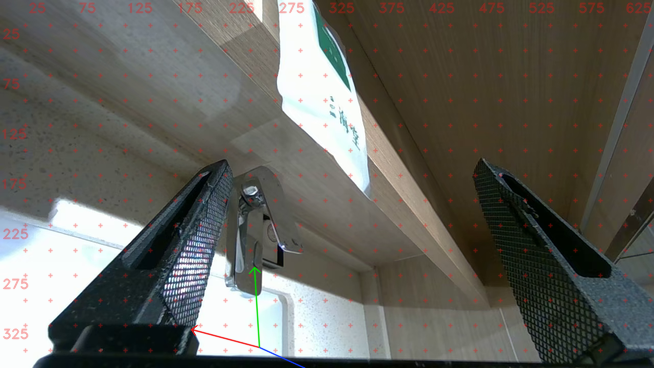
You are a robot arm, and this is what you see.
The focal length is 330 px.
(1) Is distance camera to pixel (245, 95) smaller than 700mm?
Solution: Yes.
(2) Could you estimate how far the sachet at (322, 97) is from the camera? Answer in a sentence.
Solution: It's 115mm away.
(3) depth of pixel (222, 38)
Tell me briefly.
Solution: 122mm or so.
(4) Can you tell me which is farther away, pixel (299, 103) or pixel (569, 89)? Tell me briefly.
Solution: pixel (569, 89)
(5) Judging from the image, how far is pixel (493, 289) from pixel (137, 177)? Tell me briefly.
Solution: ~697mm
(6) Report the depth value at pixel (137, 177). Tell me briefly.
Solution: Depth: 384mm.
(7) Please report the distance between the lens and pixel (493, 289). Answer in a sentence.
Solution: Its depth is about 710mm.
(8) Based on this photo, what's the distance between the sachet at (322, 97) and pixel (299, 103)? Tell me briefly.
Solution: roughly 13mm
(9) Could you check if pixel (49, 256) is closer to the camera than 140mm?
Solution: No.
